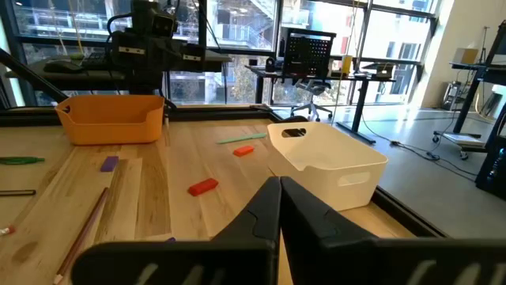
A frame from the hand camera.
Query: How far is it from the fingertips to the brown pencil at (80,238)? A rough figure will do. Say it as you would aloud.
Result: Thirty-one centimetres
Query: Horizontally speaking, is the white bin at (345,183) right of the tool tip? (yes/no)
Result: Yes
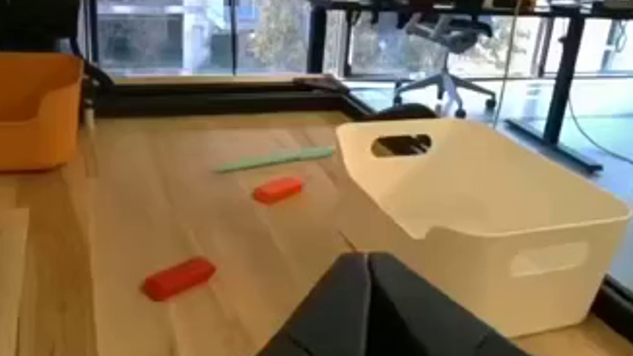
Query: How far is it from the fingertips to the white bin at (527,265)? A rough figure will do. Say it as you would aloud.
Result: Twenty-eight centimetres
